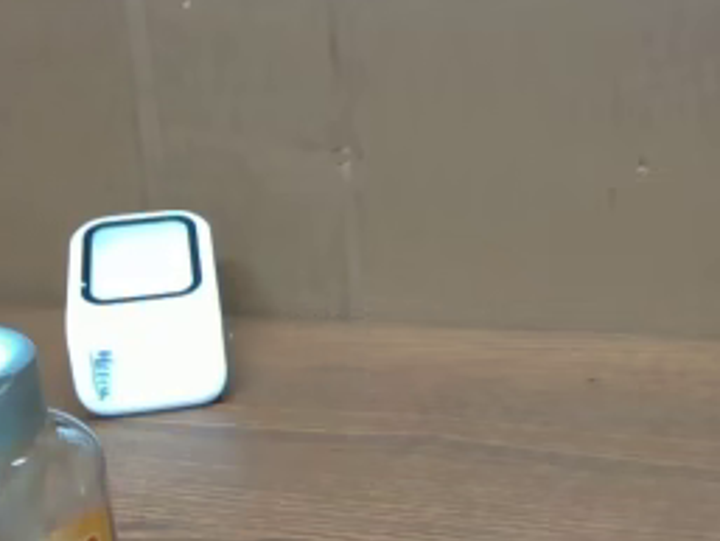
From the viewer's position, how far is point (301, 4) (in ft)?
1.930

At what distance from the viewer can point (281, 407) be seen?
538 mm

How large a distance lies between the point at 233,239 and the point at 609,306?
267 millimetres

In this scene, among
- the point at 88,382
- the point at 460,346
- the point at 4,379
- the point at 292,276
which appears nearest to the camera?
the point at 4,379

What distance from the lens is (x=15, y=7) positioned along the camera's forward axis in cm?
64.2

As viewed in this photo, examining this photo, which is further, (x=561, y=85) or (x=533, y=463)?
(x=561, y=85)

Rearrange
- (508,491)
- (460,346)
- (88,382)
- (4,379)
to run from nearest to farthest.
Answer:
(4,379), (508,491), (88,382), (460,346)

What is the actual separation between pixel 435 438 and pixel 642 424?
0.116 metres

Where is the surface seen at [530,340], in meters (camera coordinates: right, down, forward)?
(0.115, 0.048, 0.610)

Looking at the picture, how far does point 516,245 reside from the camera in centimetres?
60.7

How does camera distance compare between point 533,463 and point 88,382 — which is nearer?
point 533,463

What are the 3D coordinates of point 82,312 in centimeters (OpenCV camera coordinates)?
(-16.2, 2.5, 53.2)

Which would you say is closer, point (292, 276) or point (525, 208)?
point (525, 208)

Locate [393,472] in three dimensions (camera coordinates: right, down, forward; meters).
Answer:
(0.018, 0.106, 0.468)

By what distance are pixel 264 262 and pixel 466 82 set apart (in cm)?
19.3

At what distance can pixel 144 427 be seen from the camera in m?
0.523

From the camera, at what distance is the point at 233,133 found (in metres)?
0.632

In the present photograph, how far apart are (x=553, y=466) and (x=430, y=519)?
0.258 feet

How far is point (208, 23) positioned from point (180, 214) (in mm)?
126

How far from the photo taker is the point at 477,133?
587 mm

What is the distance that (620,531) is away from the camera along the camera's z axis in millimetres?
410

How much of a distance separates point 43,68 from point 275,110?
6.86 inches

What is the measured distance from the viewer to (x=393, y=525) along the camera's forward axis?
0.423 meters
